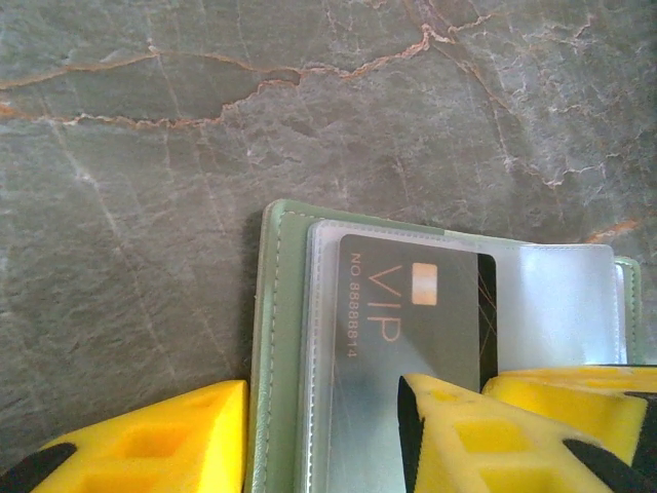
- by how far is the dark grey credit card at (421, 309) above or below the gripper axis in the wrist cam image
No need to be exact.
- up: 0.01 m
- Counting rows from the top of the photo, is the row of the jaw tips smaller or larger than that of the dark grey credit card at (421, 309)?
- larger
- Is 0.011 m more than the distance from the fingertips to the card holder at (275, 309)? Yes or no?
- no
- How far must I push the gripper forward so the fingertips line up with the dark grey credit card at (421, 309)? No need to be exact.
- 0.02 m
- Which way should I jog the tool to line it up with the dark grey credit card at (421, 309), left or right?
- right
